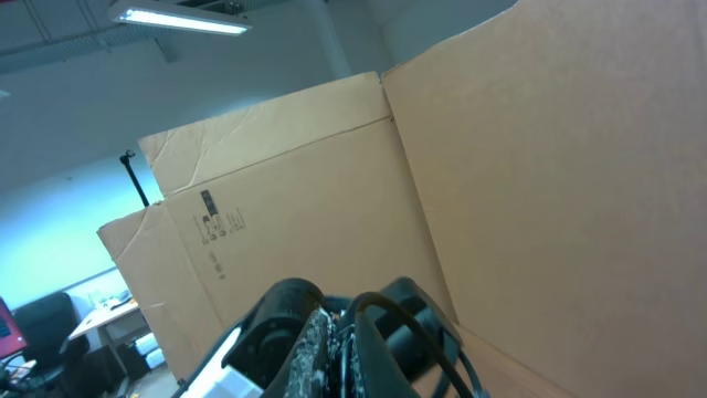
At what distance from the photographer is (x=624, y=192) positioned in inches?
18.62

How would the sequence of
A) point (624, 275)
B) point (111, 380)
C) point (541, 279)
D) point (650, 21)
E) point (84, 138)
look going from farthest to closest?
point (84, 138), point (111, 380), point (541, 279), point (624, 275), point (650, 21)

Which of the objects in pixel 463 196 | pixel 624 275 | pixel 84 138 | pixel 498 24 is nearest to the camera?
pixel 624 275

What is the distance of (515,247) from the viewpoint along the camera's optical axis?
2.334ft

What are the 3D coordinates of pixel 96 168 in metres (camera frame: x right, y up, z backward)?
(-2.900, 0.329, -4.059)

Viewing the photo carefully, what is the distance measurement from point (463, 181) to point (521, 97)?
25.9 cm

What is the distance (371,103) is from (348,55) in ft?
12.225

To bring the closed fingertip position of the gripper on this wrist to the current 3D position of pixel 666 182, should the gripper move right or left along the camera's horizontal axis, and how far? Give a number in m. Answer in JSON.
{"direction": "right", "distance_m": 0.378}

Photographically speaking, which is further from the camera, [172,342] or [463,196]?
[172,342]

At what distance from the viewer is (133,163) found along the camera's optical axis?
215.9 centimetres

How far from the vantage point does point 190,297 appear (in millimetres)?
913

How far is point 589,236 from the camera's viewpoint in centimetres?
54.8

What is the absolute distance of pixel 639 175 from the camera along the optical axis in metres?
0.449

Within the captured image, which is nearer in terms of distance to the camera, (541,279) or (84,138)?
(541,279)

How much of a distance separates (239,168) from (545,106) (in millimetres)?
766

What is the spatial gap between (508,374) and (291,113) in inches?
35.47

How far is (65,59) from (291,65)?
8.331 ft

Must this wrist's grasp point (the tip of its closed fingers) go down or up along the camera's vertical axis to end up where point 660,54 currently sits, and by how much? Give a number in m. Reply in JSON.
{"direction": "up", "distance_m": 0.189}

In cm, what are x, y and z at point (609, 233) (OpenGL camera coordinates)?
(37.6, -5.3, -51.6)

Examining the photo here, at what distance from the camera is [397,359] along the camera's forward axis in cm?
26.5

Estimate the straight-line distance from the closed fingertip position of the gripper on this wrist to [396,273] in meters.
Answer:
1.054

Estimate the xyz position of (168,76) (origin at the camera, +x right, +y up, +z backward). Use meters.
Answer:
(-2.218, 1.469, -4.340)

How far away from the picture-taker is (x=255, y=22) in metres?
4.621

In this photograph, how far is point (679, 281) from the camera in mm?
451

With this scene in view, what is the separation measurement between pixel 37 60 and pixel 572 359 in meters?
5.335

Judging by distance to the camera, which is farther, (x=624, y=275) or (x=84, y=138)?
(x=84, y=138)

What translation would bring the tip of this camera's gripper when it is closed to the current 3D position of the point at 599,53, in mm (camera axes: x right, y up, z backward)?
(308, 213, -345)
